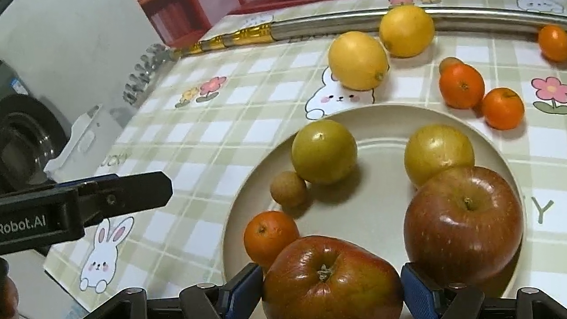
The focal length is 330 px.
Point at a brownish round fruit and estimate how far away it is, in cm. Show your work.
Position in the image: (289, 190)
Edges: (275, 176), (301, 203)
Apparent size = sqrt((301 - 275)**2 + (203 - 176)**2) = 37 px
Actual size ~ 2.7 cm
Depth = focal length * actual size / apparent size = 330 * 2.7 / 37 = 24.1 cm
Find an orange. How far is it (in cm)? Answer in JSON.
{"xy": [502, 106], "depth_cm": 22.7}
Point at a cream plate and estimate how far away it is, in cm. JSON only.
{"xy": [363, 211], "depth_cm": 23.5}
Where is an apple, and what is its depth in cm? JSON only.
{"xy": [331, 297], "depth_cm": 11.9}
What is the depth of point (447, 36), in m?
0.343
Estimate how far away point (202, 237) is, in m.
0.270
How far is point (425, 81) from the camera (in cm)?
30.6
